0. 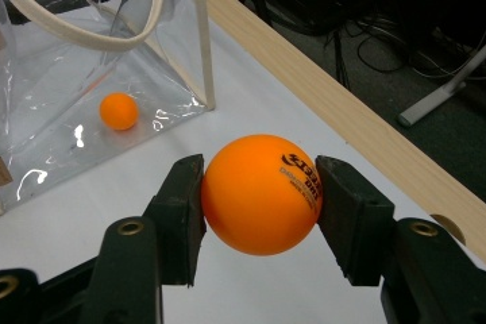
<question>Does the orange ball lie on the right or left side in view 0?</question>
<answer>left</answer>
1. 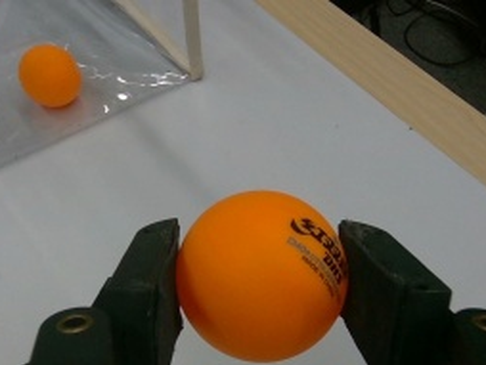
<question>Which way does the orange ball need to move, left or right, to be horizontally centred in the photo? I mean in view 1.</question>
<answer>right</answer>
